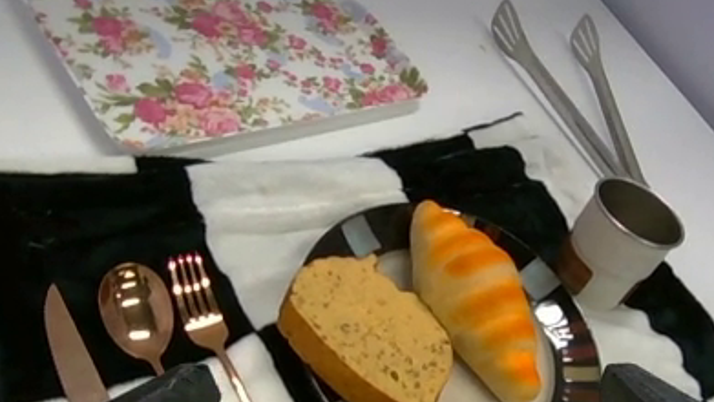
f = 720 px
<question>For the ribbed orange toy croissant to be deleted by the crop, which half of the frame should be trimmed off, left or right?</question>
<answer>right</answer>
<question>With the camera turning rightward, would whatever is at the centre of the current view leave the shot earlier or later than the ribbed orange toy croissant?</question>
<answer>earlier</answer>
